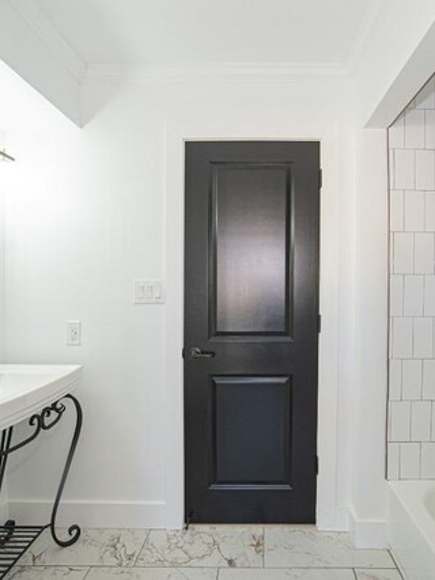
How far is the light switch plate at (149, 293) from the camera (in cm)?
192.0
